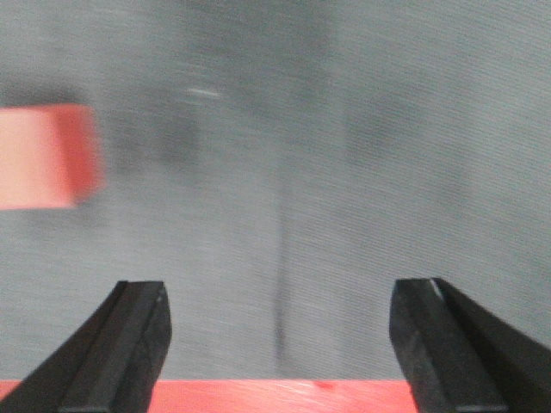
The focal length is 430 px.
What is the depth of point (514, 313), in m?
0.20
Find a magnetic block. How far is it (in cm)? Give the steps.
Position in the image: (47, 157)
Opposite edges: (48, 104), (51, 207)
Span in pixels = sqrt((51 - 48)**2 + (207 - 104)**2) = 103 px
True span ~ 3.6 cm
Distance from the camera = focal length * true span / span in pixels = 430 * 3.6 / 103 = 15.0 cm
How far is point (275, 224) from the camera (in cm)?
19.2
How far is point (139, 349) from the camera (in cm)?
10.3
